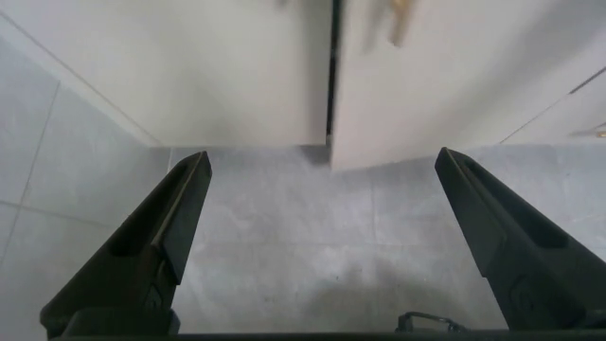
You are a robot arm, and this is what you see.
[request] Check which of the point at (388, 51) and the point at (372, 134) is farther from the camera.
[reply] the point at (372, 134)
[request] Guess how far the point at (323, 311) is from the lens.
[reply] 0.715 m
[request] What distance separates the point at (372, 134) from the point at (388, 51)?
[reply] 0.245 m
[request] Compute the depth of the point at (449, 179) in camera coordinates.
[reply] 0.124 m
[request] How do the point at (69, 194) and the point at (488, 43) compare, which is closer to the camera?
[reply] the point at (488, 43)
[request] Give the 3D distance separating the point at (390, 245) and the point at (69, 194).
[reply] 0.660 m
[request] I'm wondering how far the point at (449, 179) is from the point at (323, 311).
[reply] 0.671 m
